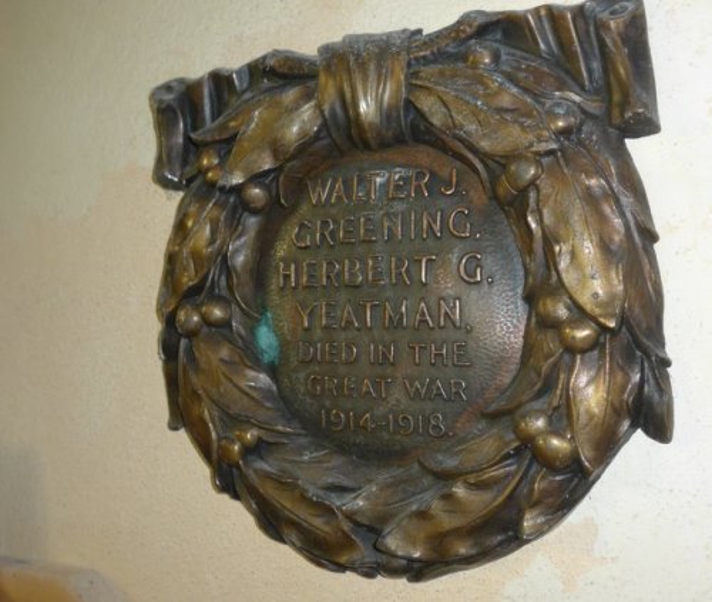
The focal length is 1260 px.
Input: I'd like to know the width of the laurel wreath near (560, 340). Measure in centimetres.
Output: Best guess: 40.2 centimetres.
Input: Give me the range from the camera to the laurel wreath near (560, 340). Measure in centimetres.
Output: Around 93.8 centimetres.
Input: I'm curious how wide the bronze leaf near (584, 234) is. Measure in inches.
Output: Roughly 2.3 inches.
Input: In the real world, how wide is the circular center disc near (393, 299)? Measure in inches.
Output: Roughly 8.3 inches.
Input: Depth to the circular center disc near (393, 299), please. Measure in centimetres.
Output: 102.6 centimetres, roughly.
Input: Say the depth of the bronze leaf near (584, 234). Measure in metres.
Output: It's about 0.927 metres away.
